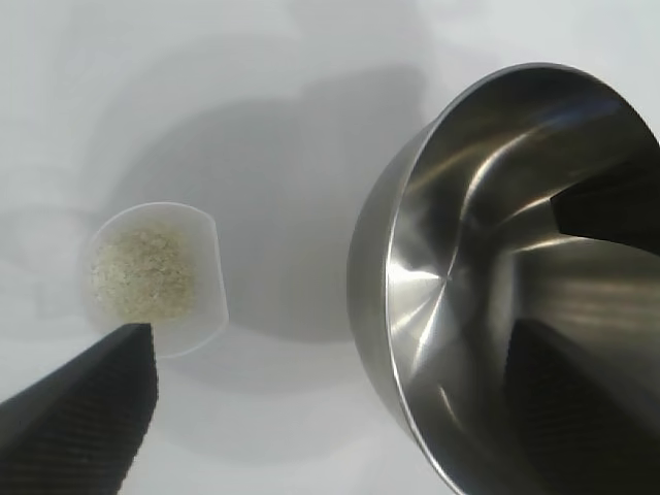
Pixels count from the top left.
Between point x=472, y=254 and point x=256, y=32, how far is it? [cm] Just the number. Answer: 20.9
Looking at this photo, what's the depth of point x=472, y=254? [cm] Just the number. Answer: 36.9
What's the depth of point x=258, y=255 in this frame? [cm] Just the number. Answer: 34.2
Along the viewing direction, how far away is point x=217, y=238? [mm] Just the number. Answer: 331
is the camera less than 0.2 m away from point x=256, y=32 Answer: no
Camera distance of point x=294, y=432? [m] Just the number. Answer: 0.344
